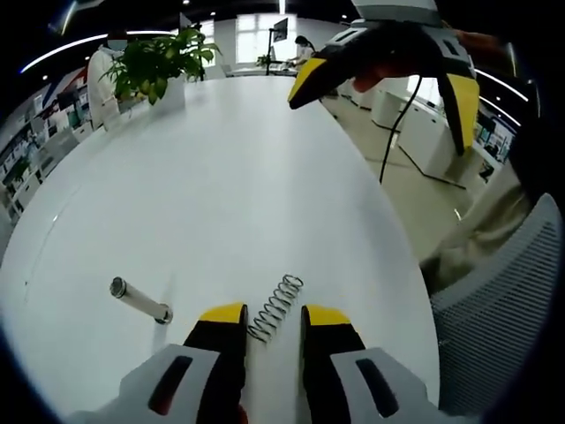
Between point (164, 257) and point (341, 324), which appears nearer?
point (341, 324)

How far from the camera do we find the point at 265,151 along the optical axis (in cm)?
26.6

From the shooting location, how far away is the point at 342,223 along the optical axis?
0.579ft

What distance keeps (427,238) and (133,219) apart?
1.690 meters

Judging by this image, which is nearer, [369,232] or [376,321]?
[376,321]

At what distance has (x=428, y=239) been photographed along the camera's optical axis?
1131 millimetres

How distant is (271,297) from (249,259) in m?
0.037

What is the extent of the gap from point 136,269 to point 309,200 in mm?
188

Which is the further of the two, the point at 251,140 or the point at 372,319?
the point at 251,140

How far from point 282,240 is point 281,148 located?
0.171m

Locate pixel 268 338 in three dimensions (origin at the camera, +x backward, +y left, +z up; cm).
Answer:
(-10.7, 0.6, -7.9)

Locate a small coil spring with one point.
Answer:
[274,306]

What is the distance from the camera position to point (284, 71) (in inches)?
86.34

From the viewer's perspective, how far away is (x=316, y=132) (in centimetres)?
33.2

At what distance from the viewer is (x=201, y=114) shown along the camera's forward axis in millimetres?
420

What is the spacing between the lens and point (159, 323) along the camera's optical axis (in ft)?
0.342

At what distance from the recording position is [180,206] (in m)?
0.186

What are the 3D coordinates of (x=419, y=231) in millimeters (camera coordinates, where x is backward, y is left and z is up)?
(-1184, -1143, -95)
